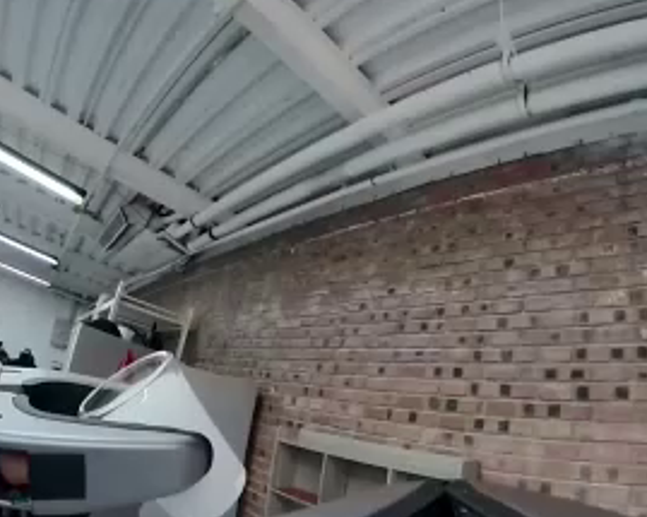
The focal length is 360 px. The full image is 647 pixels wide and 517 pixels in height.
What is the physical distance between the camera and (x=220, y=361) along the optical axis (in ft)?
8.123

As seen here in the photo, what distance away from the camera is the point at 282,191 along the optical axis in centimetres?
214.0

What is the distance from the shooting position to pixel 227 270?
295.4 centimetres

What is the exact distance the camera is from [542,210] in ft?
3.865

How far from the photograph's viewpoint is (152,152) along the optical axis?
2782mm

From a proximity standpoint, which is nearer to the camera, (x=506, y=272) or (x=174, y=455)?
(x=174, y=455)

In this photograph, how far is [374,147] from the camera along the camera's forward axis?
1.676 metres

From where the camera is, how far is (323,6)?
1.445 m

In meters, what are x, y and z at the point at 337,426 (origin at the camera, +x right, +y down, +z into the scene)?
(0.034, 0.710, 1.473)

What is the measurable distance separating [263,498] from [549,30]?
2.447 meters

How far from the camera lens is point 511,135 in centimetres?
125.5

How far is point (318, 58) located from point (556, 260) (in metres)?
1.262

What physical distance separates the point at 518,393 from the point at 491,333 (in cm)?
23.4

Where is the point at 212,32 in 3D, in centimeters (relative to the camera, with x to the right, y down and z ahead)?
(-57.3, -106.8, 170.6)

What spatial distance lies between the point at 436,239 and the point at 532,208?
0.430m

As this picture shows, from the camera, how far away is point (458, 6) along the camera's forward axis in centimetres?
122.8

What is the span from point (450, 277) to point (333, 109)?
1143 millimetres

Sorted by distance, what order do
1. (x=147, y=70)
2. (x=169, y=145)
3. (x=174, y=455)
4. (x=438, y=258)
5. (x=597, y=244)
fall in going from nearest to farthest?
1. (x=174, y=455)
2. (x=597, y=244)
3. (x=438, y=258)
4. (x=147, y=70)
5. (x=169, y=145)

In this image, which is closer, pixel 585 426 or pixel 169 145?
pixel 585 426

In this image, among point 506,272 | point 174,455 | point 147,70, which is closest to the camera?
point 174,455

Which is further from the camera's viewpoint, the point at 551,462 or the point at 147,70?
the point at 147,70

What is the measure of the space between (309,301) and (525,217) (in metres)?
1.187

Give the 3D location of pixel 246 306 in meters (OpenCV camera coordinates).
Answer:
(-0.513, 0.309, 2.484)
